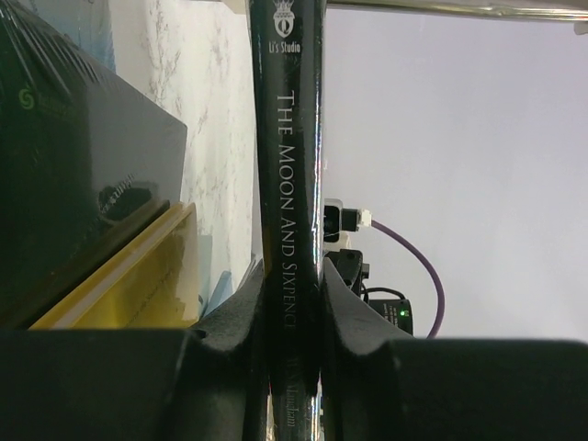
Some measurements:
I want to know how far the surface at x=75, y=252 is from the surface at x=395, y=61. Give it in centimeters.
69.1 cm
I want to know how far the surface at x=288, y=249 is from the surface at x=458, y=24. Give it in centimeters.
73.6 cm
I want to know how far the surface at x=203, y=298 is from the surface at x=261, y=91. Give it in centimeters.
32.8 cm
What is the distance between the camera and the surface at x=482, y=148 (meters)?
0.723 m
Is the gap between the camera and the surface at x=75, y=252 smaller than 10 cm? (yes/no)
No
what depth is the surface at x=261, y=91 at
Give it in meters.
0.084 m
